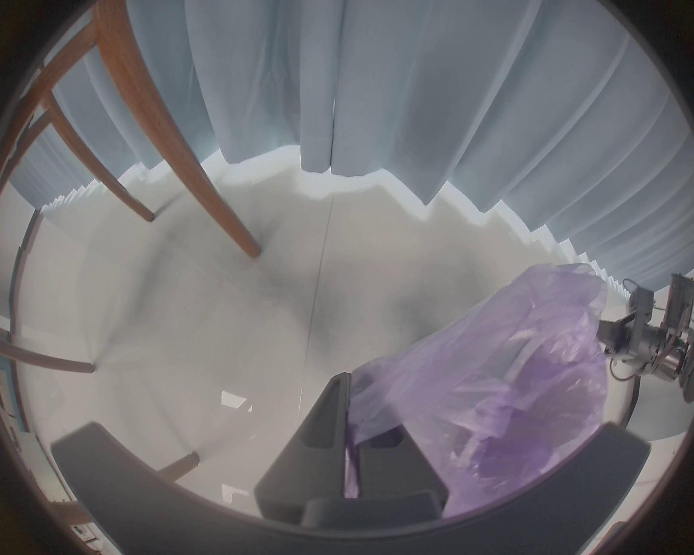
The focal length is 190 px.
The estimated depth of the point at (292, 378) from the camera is 272 millimetres.
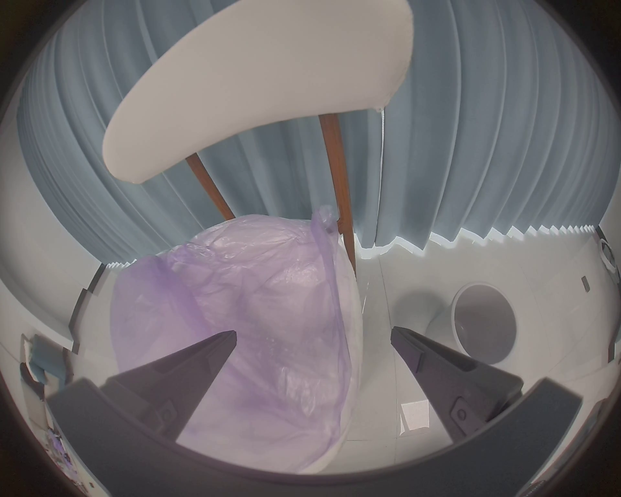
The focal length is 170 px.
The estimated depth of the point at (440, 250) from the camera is 667 millimetres.
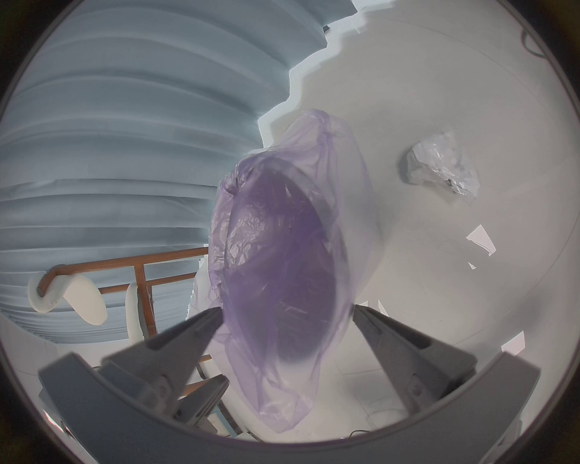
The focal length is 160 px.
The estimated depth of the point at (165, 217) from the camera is 535 millimetres.
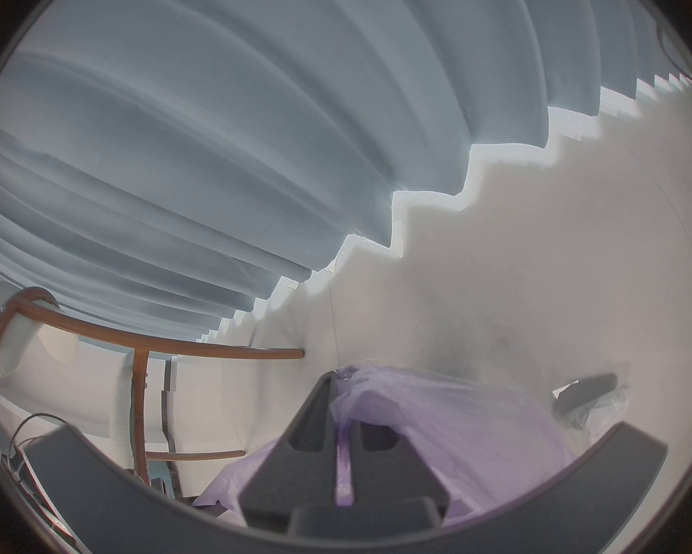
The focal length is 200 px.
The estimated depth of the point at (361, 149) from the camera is 293 millimetres.
